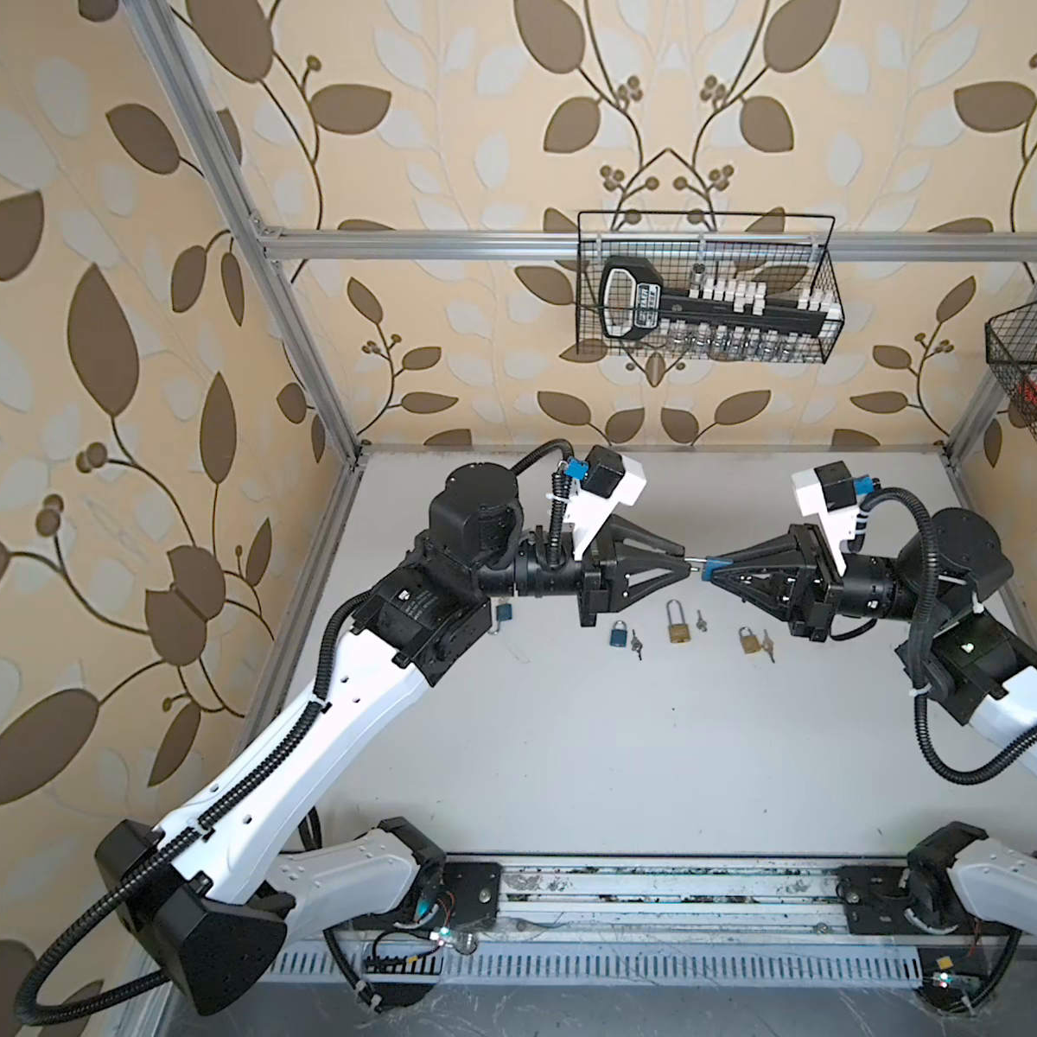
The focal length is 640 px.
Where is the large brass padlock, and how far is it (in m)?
(679, 632), 0.972 m
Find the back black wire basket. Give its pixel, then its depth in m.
(691, 287), 0.832 m
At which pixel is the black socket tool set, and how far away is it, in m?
(715, 314), 0.847 m
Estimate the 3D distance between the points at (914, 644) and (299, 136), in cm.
96.0
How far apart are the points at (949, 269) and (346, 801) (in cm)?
115.8
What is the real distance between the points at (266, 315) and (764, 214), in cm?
78.2
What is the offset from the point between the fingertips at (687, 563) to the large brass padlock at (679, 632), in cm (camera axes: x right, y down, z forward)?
3.3, 13.5, 39.0
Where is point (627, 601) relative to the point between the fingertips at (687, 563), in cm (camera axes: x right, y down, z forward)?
-5.5, 3.1, -1.9
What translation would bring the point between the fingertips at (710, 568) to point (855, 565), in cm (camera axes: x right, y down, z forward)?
12.5, -0.4, -1.9
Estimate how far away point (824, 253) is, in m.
0.921
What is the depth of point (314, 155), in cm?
86.5
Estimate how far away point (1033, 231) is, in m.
0.934
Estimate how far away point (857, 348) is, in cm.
108.4
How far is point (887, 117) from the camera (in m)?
0.822
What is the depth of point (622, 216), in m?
0.922
